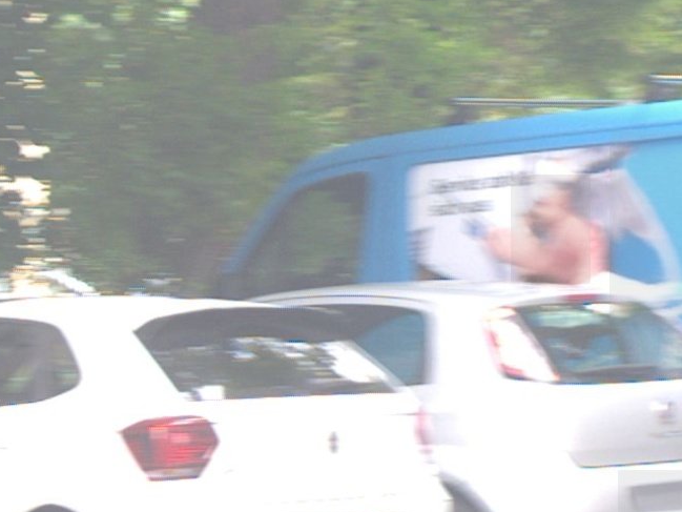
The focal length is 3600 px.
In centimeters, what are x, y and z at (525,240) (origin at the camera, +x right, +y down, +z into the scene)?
(87, -8, 1702)

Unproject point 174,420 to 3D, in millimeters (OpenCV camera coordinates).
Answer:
(-588, 578, 12741)

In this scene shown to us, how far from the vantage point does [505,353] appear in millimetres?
14551

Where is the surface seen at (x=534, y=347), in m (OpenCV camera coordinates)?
(0.77, 0.36, 14.50)

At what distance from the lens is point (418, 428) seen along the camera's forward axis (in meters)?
13.4

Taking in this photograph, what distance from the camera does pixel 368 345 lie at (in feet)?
45.1

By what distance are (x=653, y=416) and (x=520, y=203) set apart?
111 inches

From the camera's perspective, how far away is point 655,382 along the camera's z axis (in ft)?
47.8

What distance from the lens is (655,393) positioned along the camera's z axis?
14.5 meters

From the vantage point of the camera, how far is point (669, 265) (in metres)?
16.4

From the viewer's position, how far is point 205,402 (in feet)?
41.7

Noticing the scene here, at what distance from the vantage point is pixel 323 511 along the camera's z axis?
42.4 ft

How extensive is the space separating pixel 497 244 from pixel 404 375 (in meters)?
3.50

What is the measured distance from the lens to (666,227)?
16470 millimetres
